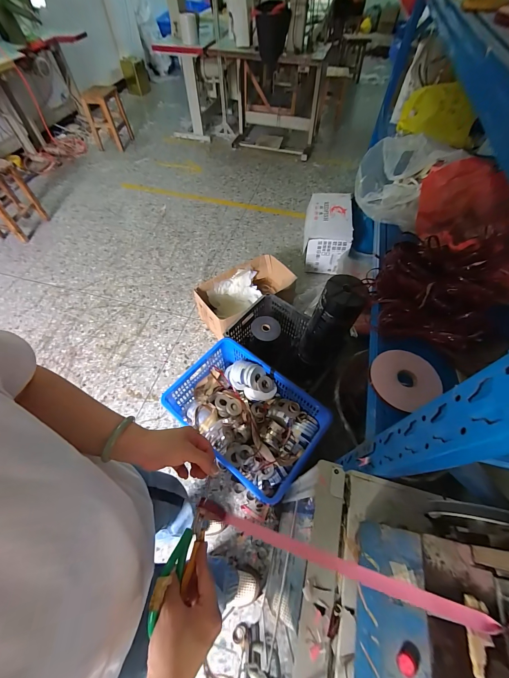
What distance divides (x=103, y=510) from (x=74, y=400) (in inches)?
7.08

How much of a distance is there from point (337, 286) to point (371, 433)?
54.5cm

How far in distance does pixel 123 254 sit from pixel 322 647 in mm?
2276

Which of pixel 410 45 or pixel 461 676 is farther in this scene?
pixel 410 45

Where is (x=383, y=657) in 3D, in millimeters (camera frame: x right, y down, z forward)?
(147, 363, 304)

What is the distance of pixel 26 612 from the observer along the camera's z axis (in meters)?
0.171

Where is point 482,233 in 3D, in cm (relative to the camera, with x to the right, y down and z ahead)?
(55.6, -25.9, 65.4)

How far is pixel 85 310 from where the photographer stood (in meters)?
1.755

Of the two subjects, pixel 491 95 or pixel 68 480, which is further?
pixel 491 95

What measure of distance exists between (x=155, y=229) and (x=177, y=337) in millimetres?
1106

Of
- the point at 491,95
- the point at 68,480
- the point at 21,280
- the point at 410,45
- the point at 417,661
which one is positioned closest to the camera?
the point at 68,480

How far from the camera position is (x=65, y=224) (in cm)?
227.0

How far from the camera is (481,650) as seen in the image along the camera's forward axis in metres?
0.242

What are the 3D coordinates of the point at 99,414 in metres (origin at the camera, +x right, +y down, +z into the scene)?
(-0.220, 0.107, 0.382)

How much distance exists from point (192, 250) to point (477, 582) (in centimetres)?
216.1

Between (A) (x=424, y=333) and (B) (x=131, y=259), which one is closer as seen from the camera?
(A) (x=424, y=333)

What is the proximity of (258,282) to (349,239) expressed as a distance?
636 millimetres

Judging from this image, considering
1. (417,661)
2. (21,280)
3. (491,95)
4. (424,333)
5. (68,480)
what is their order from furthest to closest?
(21,280), (491,95), (424,333), (417,661), (68,480)

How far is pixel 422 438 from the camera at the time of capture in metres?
0.368

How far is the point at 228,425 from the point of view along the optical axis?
1.178 m

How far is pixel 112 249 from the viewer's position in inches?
80.99

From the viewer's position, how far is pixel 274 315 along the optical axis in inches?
58.43

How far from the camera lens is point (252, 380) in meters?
1.142
